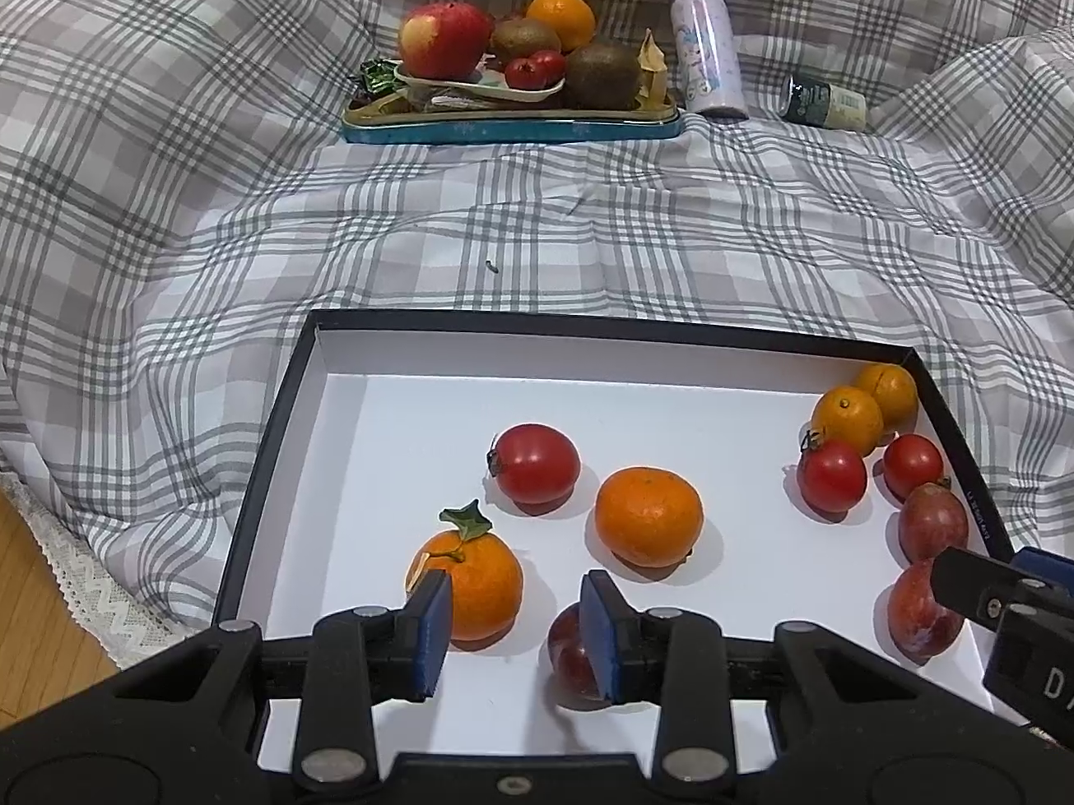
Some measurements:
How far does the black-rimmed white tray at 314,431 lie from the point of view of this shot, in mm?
About 286mm.

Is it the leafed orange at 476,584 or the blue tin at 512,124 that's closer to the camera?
The leafed orange is closer.

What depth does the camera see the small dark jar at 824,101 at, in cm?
53cm or so.

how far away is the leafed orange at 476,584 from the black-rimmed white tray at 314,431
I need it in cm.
Roughly 13cm.

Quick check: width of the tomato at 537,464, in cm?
I'd estimate 4cm.

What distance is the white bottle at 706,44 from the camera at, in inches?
The white bottle at 706,44 sits about 20in away.

